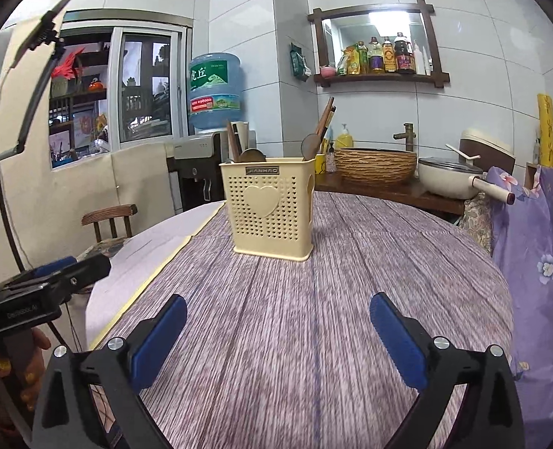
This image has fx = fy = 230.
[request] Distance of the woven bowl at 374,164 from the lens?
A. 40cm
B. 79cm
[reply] B. 79cm
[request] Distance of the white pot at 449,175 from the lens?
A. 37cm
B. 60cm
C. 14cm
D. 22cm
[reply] B. 60cm
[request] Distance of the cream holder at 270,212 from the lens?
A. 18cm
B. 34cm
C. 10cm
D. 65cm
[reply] B. 34cm
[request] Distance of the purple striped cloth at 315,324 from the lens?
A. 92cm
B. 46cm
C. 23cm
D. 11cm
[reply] C. 23cm
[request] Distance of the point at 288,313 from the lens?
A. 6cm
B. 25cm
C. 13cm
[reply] B. 25cm
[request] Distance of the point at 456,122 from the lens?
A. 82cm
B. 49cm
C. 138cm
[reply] A. 82cm
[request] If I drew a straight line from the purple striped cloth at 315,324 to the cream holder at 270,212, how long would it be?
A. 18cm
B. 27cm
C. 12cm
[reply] A. 18cm
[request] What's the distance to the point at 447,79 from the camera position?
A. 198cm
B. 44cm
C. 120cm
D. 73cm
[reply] D. 73cm
